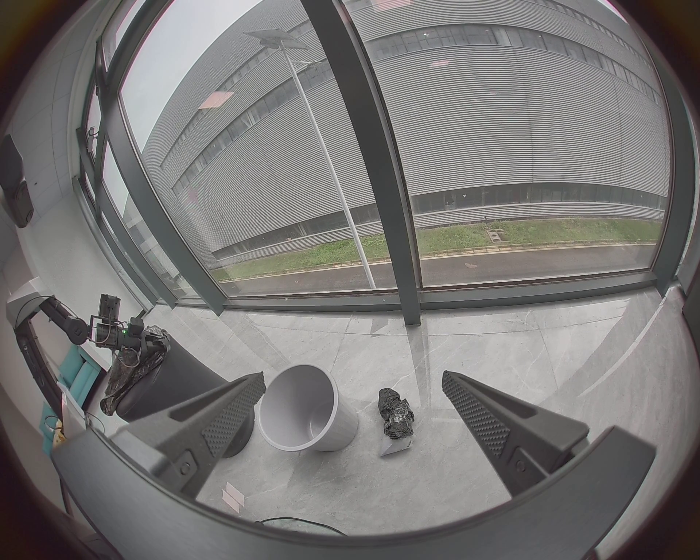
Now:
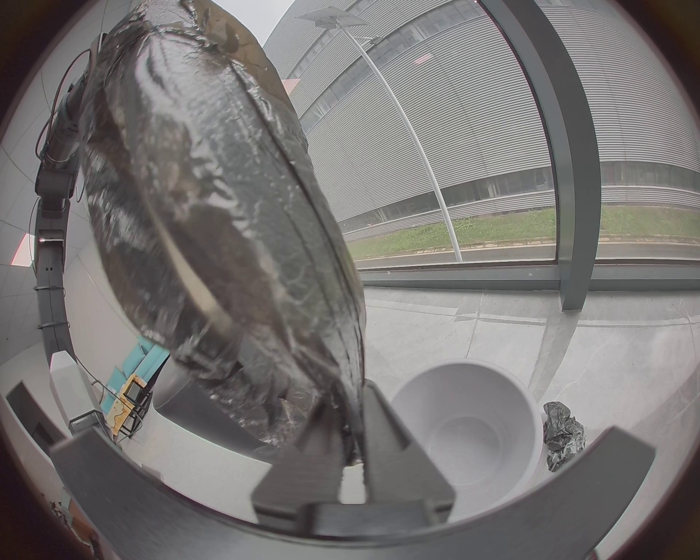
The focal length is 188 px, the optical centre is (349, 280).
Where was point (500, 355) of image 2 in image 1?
[356, 359]
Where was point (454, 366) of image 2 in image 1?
[299, 366]
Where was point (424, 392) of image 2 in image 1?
[288, 384]
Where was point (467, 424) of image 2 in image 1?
[332, 407]
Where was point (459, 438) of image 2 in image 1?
[327, 417]
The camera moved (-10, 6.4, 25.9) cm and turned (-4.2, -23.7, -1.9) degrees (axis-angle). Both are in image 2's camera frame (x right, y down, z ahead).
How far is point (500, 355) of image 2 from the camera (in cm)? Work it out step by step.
In image 1: (356, 359)
Lens distortion: too large to triangulate
Estimated depth ~ 40.1 cm
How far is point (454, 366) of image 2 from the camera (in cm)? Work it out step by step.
In image 1: (299, 366)
Lens distortion: too large to triangulate
Estimated depth ~ 25.8 cm
